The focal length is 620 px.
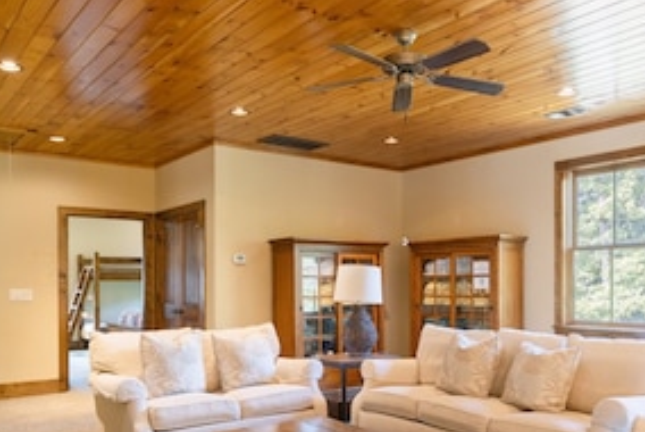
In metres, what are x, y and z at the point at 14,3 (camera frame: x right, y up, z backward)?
(-1.54, 1.05, -3.41)

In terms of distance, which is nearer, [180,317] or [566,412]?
[566,412]

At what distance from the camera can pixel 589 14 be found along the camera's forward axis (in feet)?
11.4

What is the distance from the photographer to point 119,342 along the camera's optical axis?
14.5ft

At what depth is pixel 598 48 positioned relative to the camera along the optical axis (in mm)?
3956

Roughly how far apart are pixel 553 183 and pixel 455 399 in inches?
117

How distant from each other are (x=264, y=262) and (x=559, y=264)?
2937mm

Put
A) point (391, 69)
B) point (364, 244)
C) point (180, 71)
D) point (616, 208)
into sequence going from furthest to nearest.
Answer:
point (364, 244) → point (616, 208) → point (180, 71) → point (391, 69)

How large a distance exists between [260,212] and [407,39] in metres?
3.20

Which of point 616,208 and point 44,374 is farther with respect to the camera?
point 44,374

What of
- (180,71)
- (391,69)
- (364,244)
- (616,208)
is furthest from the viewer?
(364,244)

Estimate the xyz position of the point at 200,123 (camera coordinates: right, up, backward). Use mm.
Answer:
(-1062, 783, -5781)

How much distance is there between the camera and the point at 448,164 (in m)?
7.18

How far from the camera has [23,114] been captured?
18.3 feet

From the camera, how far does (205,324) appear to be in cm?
630

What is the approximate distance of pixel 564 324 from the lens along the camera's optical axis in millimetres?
5747

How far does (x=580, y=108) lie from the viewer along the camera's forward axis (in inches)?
207

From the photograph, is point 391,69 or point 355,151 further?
point 355,151

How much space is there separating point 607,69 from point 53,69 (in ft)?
12.2

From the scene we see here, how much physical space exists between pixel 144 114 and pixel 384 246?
9.32 feet

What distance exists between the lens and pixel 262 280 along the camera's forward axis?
6510mm

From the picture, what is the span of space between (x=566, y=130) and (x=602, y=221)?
0.91 m

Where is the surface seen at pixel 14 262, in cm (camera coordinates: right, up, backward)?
(-321, -53, -674)
